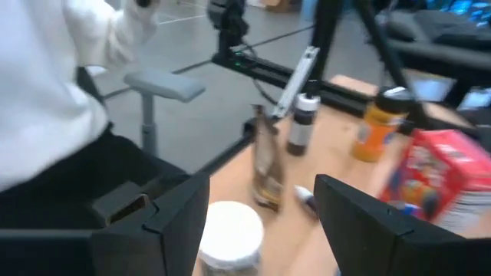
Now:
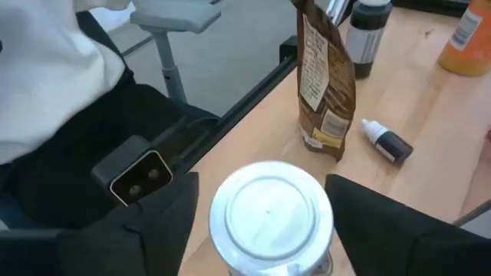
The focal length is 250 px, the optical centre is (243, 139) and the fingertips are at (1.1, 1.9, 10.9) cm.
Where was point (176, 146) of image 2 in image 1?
[158, 193]
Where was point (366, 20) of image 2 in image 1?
[302, 118]
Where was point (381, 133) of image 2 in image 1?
[309, 196]
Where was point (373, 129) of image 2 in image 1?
[303, 193]
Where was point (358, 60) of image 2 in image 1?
[297, 143]
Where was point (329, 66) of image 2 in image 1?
[273, 149]
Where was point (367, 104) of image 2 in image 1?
[301, 175]
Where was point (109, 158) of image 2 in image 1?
[108, 196]
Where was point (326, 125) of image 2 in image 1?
[269, 187]
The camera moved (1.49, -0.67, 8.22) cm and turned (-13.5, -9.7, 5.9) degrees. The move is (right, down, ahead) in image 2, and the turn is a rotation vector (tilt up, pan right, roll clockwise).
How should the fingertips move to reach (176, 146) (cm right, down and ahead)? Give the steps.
Match in image 1: (158, 193)
Lens distortion: small
With the camera's turn undone = (158, 193) rotated by (13.5, 9.7, -5.9) degrees = (207, 138)
Shift in x = 207 - 176 = 31 px
Pixels from centre = 207 - 243 = -36 px
Depth = (focal length · move right - pixels from centre · move ahead) / shift = (250 · 1.49 - (-36) · 8.22) / 31 = (372.5 - (-295.92)) / 31 = 668.42 / 31 = 21.6 cm
Right of the camera = (x - centre x) · depth / focal length = (176 - 243) · 21.6 / 250 = -5.8 cm
Down from the camera = (y - centre y) · depth / focal length = (146 - 139) · 21.6 / 250 = 0.6 cm
Offset = (right, down, depth) - fingertips = (-5.8, 0.6, 21.6) - (1.1, 1.9, 10.9) = (-6.9, -1.3, 10.7) cm
Between the fingers? no
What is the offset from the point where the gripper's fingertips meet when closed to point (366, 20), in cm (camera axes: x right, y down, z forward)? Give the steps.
Match in image 1: (302, 118)
Lens distortion: small, but the parallax is too slight for a reliable depth
Estimated depth ≈ 23.4 cm
Right of the camera ≈ 11.6 cm
Down from the camera ≈ -11.3 cm
Offset = (right, down, depth) - fingertips = (11.6, -11.3, 23.4) - (1.1, 1.9, 10.9) = (10.5, -13.2, 12.5) cm
Between the fingers? no
